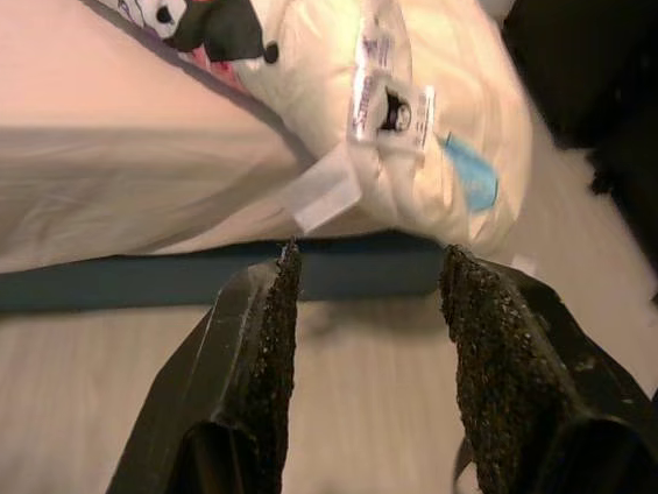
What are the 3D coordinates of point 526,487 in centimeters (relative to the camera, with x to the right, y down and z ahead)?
(2.8, 3.4, 6.9)

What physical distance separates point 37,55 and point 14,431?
535 mm

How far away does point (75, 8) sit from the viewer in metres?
0.52

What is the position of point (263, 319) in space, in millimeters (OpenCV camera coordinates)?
(-10, 11, 75)

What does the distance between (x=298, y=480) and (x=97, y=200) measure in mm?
482

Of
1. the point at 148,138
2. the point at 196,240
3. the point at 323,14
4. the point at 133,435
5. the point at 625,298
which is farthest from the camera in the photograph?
the point at 625,298

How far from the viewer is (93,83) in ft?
1.55

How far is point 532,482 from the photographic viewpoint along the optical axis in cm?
6.8

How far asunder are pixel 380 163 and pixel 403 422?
515 mm

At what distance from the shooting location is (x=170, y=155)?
1.594 feet

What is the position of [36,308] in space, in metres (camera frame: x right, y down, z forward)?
(-0.486, 0.102, 0.787)

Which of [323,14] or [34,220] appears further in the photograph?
[34,220]

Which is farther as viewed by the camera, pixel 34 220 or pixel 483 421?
pixel 34 220

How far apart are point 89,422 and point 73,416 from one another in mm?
25

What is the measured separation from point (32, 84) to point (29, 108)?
0.099 feet

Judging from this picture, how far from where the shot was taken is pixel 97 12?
515 mm

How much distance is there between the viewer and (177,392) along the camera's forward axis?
66mm

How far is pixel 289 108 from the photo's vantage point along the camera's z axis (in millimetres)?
424

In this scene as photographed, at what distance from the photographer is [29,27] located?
49.7 centimetres

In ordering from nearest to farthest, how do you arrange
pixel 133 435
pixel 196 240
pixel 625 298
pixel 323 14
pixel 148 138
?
pixel 133 435 → pixel 323 14 → pixel 148 138 → pixel 196 240 → pixel 625 298

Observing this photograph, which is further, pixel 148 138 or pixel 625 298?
pixel 625 298

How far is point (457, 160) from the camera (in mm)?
434

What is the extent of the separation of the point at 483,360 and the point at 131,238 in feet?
1.86
